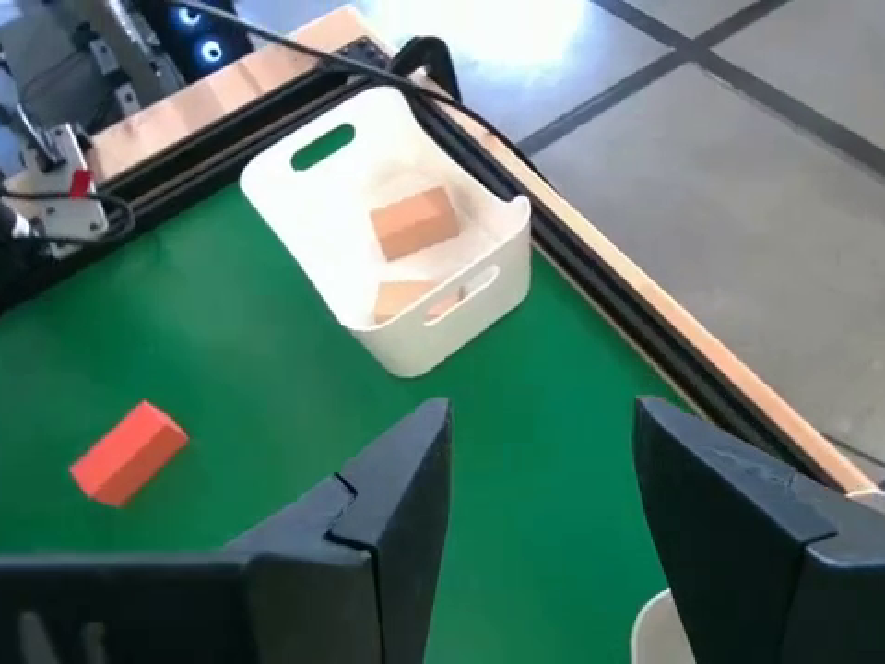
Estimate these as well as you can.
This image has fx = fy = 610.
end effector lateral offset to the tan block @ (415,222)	left: 7.2cm
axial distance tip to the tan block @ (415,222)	34.6cm
